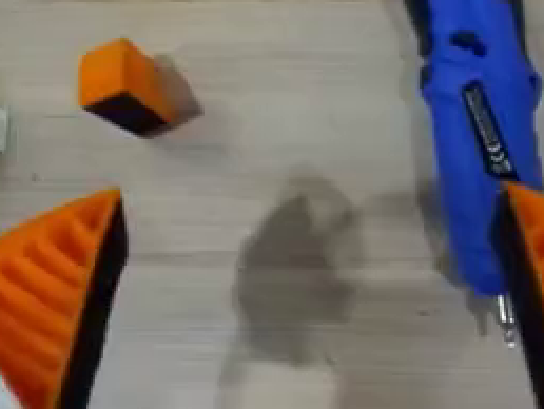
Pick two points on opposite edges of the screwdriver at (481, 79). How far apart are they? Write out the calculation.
True span ≈ 5.2 cm
Opposite edges: (422, 90), (534, 70)
Span in pixels = √((534 - 422)² + (90 - 70)²) = 114 px
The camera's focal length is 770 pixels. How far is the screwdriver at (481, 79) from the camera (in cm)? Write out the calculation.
Depth = focal length × true span / span in pixels = 770 × 5.2 / 114 = 35.1 cm
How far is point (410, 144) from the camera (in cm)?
38.9
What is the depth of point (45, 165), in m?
0.401
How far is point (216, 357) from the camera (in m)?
0.385
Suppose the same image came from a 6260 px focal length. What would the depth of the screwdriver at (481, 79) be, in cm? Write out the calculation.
Depth = focal length × true span / span in pixels = 6260 × 5.2 / 114 = 285.5 cm
